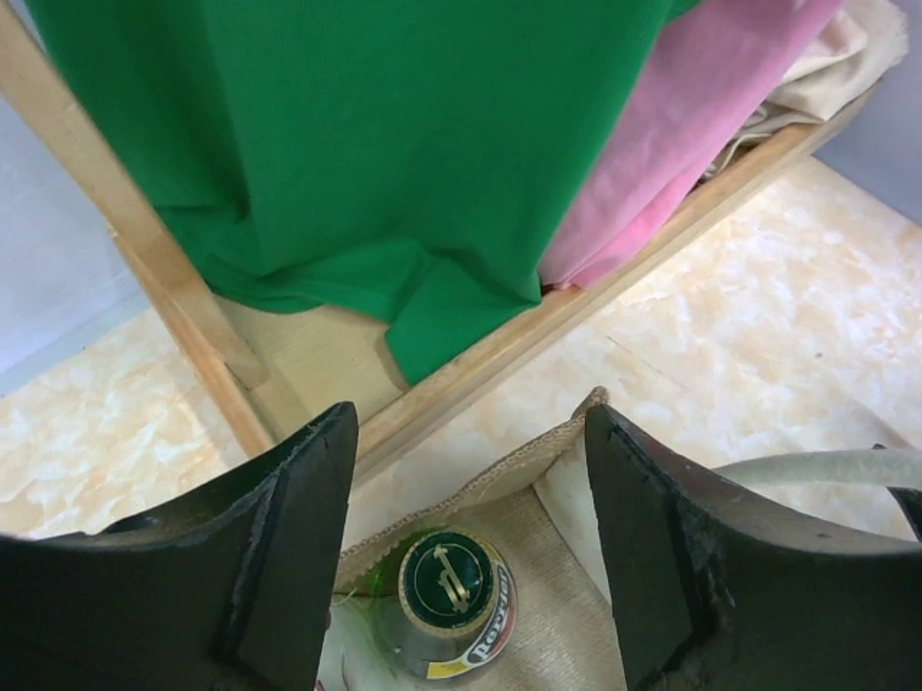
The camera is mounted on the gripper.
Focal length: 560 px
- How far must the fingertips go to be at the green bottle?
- It's 52 millimetres.
